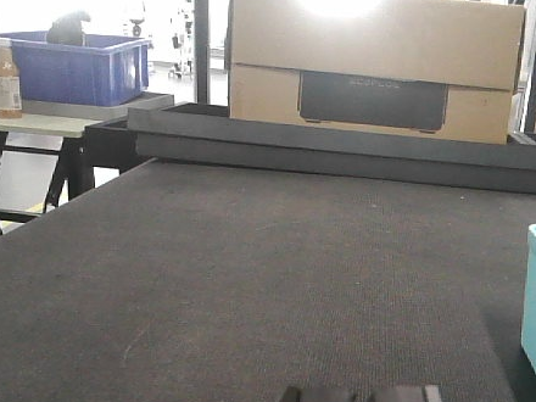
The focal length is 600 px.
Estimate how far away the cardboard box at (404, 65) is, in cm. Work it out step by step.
Actual size ≈ 45.7 cm
Endpoints: (231, 50), (517, 75)
Apparent size = √((517 - 231)² + (75 - 50)²) = 287 px
Distance from the camera = focal length × actual size / apparent size = 600 × 45.7 / 287 = 95.5 cm
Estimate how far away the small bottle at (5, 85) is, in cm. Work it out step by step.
Actual size ≈ 18.2 cm
Endpoints: (4, 38), (7, 118)
Apparent size = √((7 - 4)² + (118 - 38)²) = 80 px
Distance from the camera = focal length × actual size / apparent size = 600 × 18.2 / 80 = 136.5 cm
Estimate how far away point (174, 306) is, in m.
0.51
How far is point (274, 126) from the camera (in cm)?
96.9
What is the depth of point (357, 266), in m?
0.63
